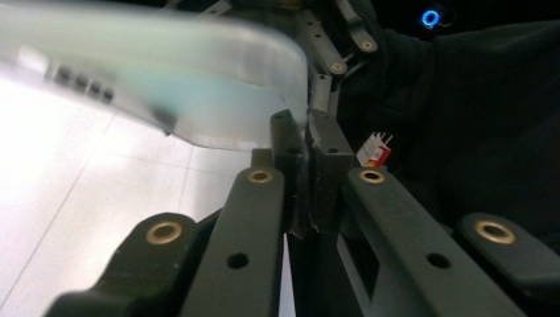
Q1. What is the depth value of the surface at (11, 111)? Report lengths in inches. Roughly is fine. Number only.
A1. 11

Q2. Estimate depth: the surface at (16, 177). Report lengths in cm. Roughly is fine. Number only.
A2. 24

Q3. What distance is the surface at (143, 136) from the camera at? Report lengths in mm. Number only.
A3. 326

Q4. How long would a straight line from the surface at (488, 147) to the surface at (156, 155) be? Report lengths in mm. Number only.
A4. 357

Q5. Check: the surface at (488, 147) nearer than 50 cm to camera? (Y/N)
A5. Y.

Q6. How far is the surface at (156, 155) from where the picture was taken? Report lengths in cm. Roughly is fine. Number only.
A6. 31

